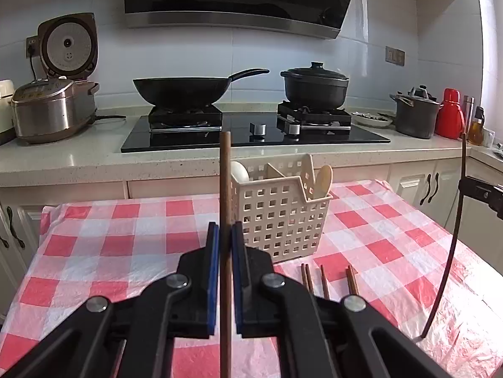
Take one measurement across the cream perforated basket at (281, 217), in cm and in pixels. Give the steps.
Physical size ~ 16.1 cm
Opposite edges: (278, 156), (286, 259)
Size in the image = sqrt((286 - 278)**2 + (259 - 156)**2) = 103 px
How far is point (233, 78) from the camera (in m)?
0.879
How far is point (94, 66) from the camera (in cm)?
86.5
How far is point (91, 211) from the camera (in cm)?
49.8
